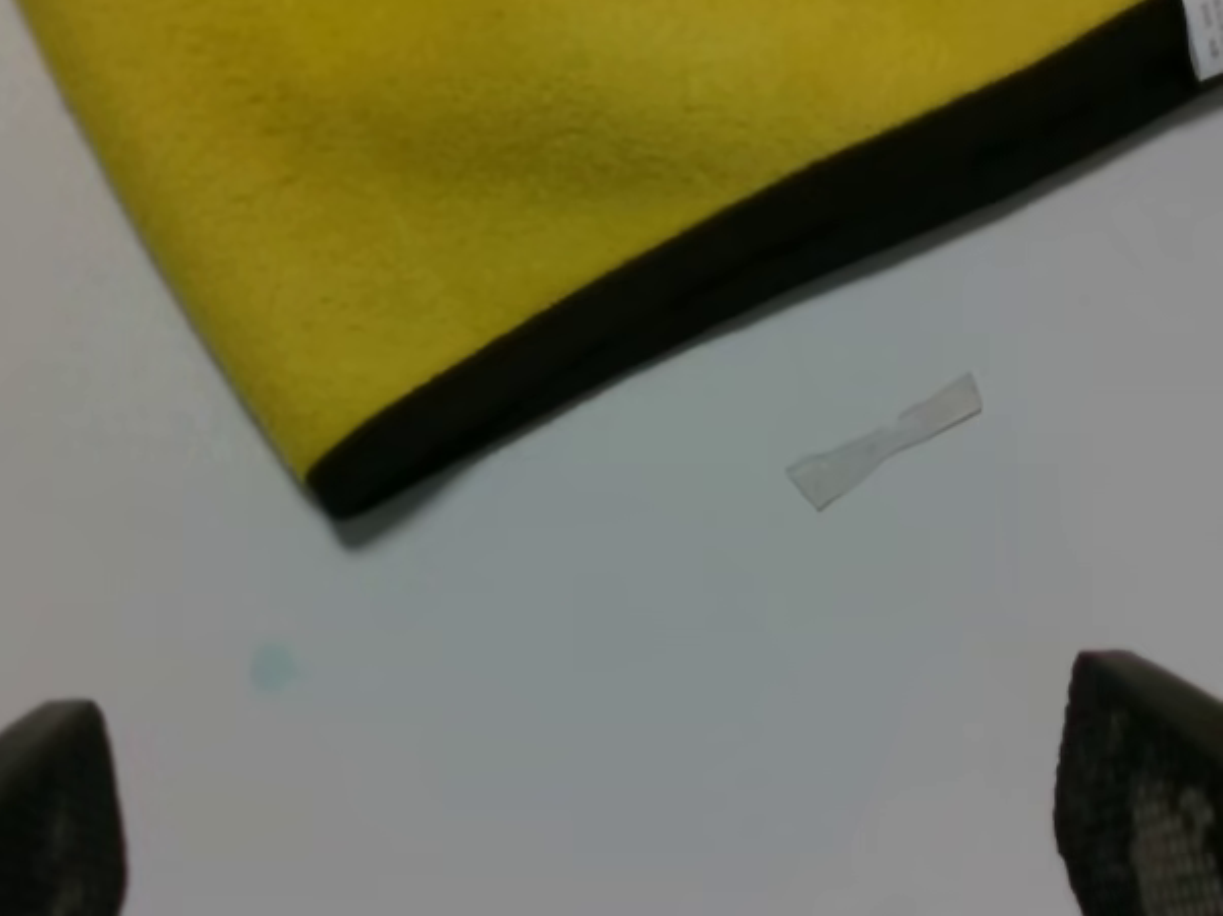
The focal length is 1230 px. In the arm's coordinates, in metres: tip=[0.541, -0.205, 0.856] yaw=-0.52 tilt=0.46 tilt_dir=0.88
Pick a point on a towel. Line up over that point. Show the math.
Towel: at (439, 185)
Going straight down, the gripper lands at: (527, 633)
Offset right in the picture ≈ -0.016 m
Offset up in the picture ≈ 0.078 m
Picture right, in the arm's axes = (cos(yaw), sin(yaw)) = (cos(-0.52), sin(-0.52)) = (0.868, -0.497)
Picture up, in the arm's axes = (-sin(yaw), cos(yaw)) = (0.497, 0.868)
Move = offset right × picture right + offset up × picture up = -0.016 × (0.868, -0.497) + 0.078 × (0.497, 0.868) = (0.025, 0.076) m
Goal = tip + move = (0.541, -0.205) + (0.025, 0.076) = (0.566, -0.129) m
Length of the move = √(0.025² + 0.076²) = 0.080 m
Already lined up (within 0.02 m)? 0.080 ≥ 0.02, so no
